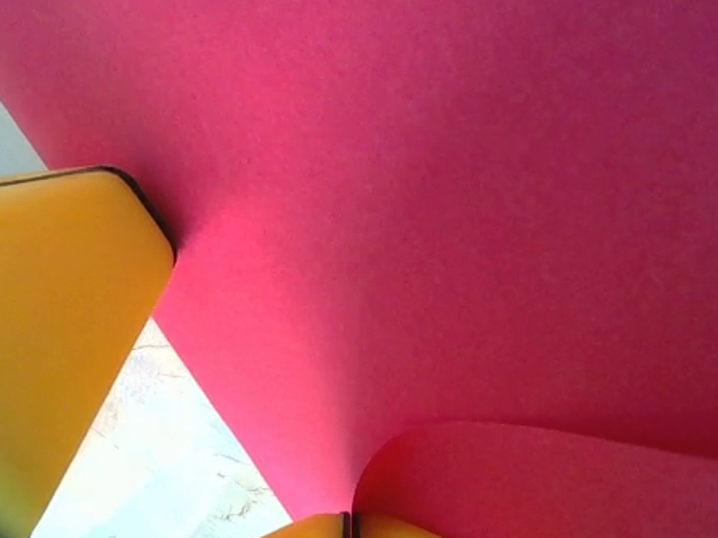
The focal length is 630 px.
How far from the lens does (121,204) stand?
76mm

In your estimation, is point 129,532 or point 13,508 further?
point 129,532

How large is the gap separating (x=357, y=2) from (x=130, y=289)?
43 millimetres

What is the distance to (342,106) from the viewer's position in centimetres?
5.6

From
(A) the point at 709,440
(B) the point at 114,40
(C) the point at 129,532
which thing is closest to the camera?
(A) the point at 709,440

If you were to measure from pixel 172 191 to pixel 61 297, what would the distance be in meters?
0.020

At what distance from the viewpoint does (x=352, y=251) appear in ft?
0.215

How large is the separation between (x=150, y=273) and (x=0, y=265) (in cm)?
1.9

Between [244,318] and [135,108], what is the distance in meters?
0.030

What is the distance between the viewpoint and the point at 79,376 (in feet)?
0.220

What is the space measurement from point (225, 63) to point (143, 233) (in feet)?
0.085

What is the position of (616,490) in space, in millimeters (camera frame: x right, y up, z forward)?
(24, -21, 58)

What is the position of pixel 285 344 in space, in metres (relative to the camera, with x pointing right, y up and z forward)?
(-0.010, -0.010, 0.084)

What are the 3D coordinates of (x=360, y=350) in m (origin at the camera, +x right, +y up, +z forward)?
(0.000, -0.010, 0.074)

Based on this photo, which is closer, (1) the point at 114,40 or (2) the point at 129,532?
(1) the point at 114,40

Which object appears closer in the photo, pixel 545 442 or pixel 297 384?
pixel 545 442

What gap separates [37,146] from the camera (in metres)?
0.096

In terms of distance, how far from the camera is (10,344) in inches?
2.40

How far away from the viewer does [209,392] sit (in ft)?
0.351

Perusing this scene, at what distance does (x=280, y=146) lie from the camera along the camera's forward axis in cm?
6.4

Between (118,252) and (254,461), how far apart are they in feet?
0.174

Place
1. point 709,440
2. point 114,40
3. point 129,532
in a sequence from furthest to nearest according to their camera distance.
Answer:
point 129,532
point 114,40
point 709,440

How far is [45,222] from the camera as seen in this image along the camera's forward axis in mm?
67
